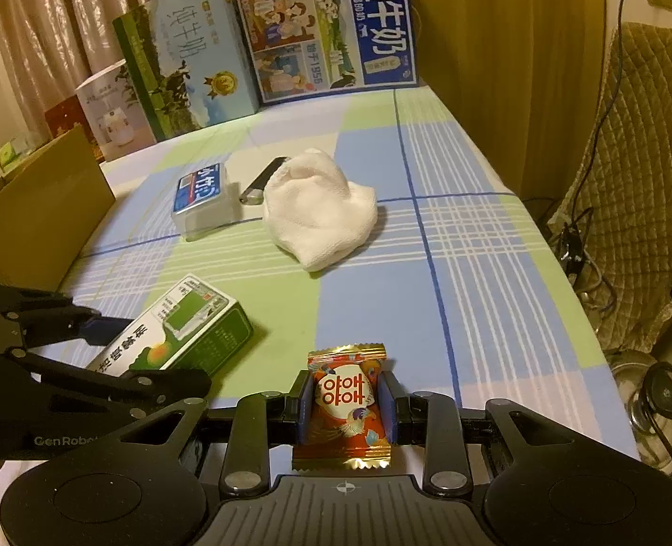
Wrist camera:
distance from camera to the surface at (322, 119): 18.8 inches
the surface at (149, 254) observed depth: 12.3 inches
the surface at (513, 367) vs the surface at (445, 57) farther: The surface at (445, 57)
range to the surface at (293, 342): 8.1 inches
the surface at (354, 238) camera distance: 9.8 inches
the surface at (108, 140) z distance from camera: 22.2 inches
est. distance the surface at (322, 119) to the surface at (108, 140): 17.6 inches
